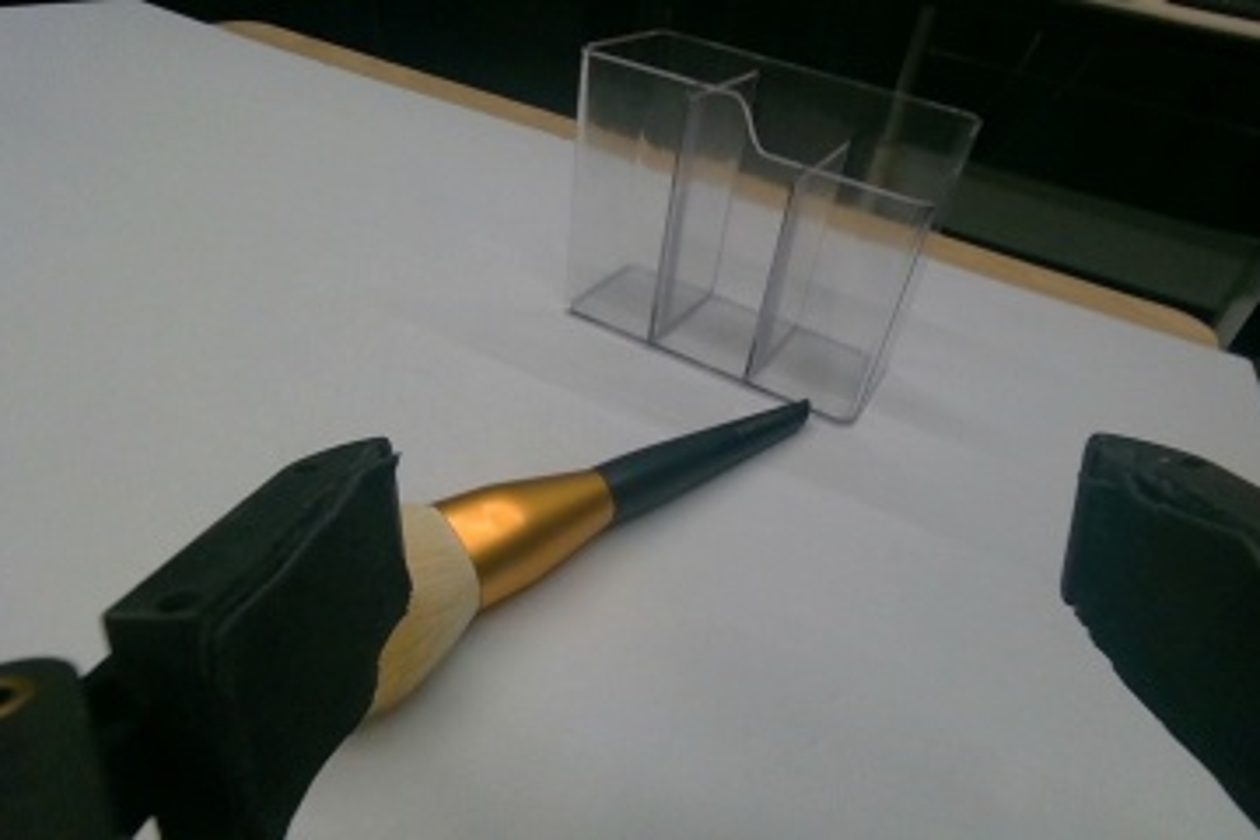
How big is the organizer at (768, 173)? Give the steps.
Actual size ≈ 12.6 cm
Edge pixels: (577, 139), (916, 272)
Apparent size = √((916 − 577)² + (272 − 139)²) = 364 px
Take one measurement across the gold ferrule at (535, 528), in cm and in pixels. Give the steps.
Actual size ≈ 2.2 cm
Edge pixels: (516, 484), (552, 564)
Apparent size = √((552 − 516)² + (564 − 484)²) = 88 px
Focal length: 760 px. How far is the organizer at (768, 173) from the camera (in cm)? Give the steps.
Distance from the camera = focal length × actual size ÷ apparent size = 760 × 12.6 ÷ 364 = 26.3 cm
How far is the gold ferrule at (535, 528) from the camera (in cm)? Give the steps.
Distance from the camera = focal length × actual size ÷ apparent size = 760 × 2.2 ÷ 88 = 19.0 cm
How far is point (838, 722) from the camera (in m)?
0.182
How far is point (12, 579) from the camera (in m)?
0.178
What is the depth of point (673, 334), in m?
0.295
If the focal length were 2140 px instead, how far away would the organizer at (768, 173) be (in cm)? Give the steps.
Distance from the camera = focal length × actual size ÷ apparent size = 2140 × 12.6 ÷ 364 = 74.1 cm
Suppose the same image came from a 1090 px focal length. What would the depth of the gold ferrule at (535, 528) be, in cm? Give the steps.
Distance from the camera = focal length × actual size ÷ apparent size = 1090 × 2.2 ÷ 88 = 27.2 cm
